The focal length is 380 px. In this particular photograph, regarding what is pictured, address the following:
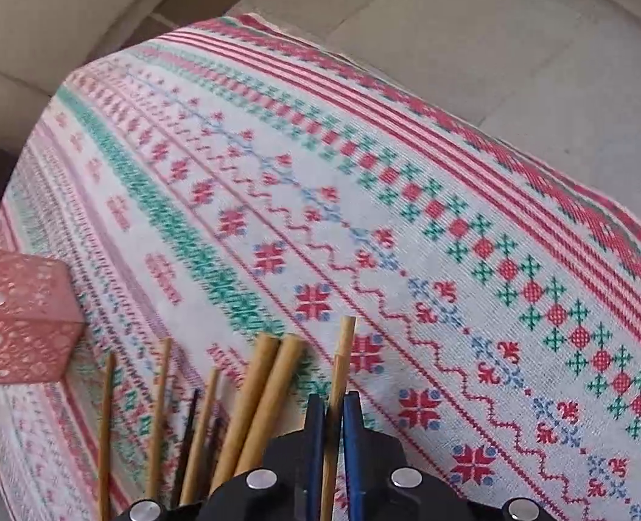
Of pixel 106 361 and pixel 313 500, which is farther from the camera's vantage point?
pixel 106 361

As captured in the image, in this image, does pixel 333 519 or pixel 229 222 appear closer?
pixel 333 519

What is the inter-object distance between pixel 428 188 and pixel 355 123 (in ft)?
0.15

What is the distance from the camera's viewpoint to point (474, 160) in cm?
13.0

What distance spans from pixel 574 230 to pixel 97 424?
281 mm

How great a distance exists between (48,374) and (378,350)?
248 mm

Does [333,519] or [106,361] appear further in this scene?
[106,361]

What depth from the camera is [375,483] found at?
69mm

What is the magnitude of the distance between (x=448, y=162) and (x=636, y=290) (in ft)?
0.28

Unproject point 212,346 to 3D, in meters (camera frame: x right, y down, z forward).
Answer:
(-0.050, 0.039, 0.166)

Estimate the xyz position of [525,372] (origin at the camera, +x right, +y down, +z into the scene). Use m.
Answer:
(0.068, 0.035, 0.107)

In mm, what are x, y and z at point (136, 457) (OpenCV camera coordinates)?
(-111, 111, 179)

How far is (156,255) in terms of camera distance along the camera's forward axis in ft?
0.64

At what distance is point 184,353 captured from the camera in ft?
0.57

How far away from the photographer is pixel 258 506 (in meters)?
0.06

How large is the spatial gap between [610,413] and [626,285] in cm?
4.4

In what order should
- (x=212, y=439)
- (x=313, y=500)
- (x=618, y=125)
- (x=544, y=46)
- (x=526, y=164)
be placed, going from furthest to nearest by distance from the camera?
1. (x=544, y=46)
2. (x=618, y=125)
3. (x=212, y=439)
4. (x=526, y=164)
5. (x=313, y=500)

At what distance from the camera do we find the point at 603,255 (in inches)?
4.10

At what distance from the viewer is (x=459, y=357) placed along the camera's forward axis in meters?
0.12

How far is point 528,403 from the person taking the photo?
0.10 m

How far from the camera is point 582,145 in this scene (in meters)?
0.34

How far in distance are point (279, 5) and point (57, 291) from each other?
0.65 meters

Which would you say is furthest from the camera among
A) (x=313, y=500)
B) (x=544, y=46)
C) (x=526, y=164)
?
(x=544, y=46)
